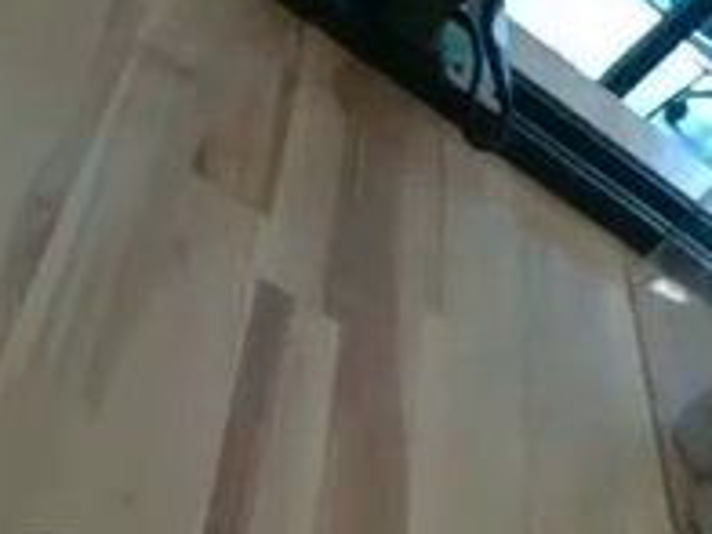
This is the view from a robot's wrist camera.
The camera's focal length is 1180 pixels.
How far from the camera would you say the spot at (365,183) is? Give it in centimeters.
That's 62 centimeters.
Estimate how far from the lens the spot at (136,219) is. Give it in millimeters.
Around 491 millimeters.
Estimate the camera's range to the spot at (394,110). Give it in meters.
It's 0.69 meters away.
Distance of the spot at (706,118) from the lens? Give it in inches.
Around 142 inches.
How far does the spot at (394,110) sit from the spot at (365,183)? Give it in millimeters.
Close to 85 millimeters.
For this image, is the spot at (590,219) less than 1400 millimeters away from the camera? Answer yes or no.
yes
